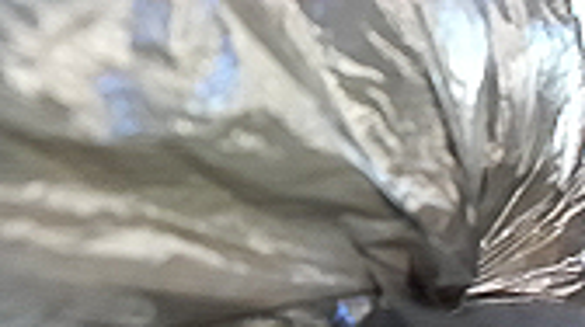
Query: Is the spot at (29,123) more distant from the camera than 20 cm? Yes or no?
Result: No
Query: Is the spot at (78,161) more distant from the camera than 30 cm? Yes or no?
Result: No
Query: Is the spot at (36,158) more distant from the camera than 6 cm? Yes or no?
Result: Yes
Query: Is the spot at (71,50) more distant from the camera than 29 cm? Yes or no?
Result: No
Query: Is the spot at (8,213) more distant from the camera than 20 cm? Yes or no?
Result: No
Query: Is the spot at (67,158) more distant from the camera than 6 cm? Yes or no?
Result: Yes
